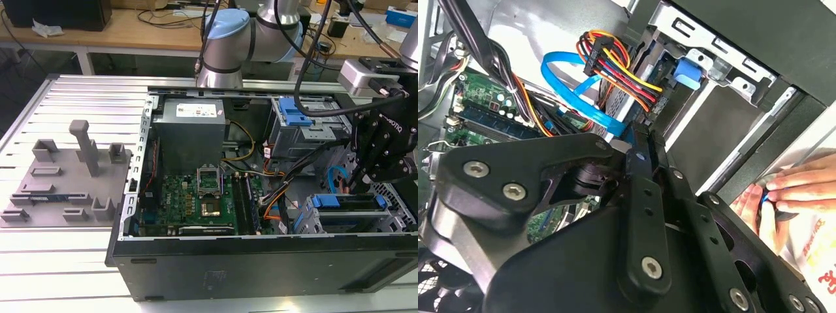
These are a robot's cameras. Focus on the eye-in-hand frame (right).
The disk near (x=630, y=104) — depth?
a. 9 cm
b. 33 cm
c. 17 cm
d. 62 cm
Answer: c. 17 cm
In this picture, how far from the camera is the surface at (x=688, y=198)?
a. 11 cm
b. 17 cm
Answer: a. 11 cm
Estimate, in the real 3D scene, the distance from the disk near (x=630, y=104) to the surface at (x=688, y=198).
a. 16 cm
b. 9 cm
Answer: b. 9 cm
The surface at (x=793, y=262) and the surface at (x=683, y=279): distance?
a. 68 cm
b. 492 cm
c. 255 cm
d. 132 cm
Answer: a. 68 cm
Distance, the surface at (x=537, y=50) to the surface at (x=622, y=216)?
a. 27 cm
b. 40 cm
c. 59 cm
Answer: a. 27 cm
